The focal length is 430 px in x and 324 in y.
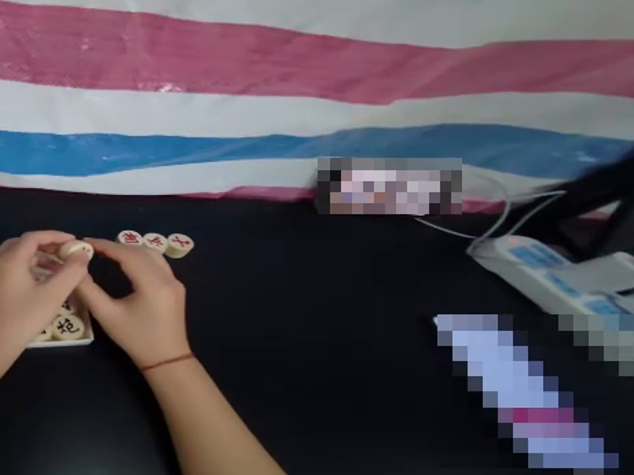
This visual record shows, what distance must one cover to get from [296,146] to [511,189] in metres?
0.315

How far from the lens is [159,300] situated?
1.060 feet

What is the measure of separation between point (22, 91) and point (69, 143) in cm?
7.7

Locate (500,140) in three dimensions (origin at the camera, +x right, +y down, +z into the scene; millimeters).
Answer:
(176, -144, 685)

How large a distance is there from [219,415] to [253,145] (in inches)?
12.86

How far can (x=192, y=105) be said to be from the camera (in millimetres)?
380

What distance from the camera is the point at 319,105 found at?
0.459 m

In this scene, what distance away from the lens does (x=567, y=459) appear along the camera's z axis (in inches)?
21.56

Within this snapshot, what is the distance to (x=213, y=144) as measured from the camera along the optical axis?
0.461 m

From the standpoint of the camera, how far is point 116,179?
460 mm

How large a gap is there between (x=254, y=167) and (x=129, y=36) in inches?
11.99

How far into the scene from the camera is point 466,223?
80.8 centimetres

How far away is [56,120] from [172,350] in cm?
25.9

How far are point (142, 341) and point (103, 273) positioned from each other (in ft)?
0.231

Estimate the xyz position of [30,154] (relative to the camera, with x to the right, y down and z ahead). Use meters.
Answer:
(-0.216, -0.097, 0.340)

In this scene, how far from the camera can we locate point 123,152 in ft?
1.308

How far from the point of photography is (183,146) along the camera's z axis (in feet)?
1.424

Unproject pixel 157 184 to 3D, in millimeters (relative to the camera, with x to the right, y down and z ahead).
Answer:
(-143, -75, 501)
